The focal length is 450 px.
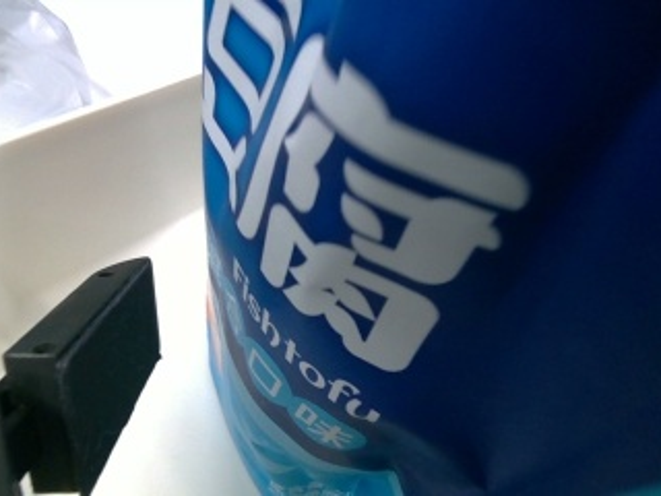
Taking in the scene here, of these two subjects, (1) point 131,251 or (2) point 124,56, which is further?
(2) point 124,56

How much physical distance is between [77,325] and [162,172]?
0.160m

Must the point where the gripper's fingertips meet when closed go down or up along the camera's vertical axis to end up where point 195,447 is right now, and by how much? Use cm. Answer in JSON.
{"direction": "down", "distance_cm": 7.2}

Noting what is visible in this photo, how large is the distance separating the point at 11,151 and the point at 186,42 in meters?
0.270

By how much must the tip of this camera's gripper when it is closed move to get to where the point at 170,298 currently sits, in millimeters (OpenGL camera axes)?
(-78, -18, -101)

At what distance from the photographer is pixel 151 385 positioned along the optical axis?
7.33 inches

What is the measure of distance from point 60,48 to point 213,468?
211 mm

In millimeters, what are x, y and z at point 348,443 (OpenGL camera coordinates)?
(3, -33, -75)

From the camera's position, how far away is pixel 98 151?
186 mm

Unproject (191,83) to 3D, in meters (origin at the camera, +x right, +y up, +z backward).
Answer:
(-0.064, 0.076, -0.202)

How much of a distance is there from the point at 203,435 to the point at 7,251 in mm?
114

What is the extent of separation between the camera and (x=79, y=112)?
0.570ft

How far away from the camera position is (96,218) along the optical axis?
20.4 cm

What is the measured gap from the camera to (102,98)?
316 millimetres

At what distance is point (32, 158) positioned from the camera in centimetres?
16.7

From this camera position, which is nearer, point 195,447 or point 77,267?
point 195,447

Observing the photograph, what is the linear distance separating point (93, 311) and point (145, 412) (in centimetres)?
12.2

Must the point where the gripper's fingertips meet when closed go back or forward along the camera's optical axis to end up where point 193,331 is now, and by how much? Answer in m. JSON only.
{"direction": "forward", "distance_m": 0.092}

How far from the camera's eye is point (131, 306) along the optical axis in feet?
0.280

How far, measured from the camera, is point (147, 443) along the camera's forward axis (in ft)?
0.562

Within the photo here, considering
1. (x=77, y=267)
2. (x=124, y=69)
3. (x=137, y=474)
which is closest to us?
(x=137, y=474)

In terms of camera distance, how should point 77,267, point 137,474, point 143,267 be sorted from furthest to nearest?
1. point 77,267
2. point 137,474
3. point 143,267

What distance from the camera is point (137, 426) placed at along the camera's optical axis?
175mm

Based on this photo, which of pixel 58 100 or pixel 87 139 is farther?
pixel 58 100

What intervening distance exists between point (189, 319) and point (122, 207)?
6.4cm

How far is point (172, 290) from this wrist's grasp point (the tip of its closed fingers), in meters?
0.131

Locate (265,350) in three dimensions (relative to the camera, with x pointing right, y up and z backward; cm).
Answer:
(-1.1, -1.7, -7.2)
